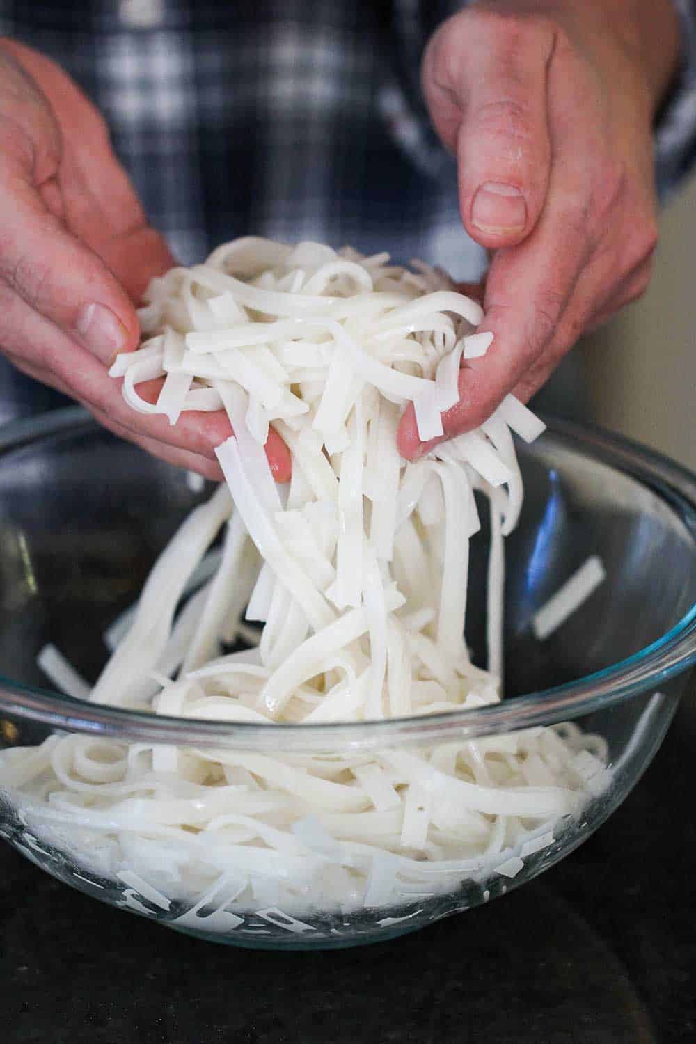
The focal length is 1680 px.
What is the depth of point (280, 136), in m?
0.651
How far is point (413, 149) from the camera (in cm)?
67.3
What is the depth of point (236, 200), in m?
0.663
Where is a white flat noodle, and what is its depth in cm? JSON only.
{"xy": [568, 597], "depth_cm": 50.0}
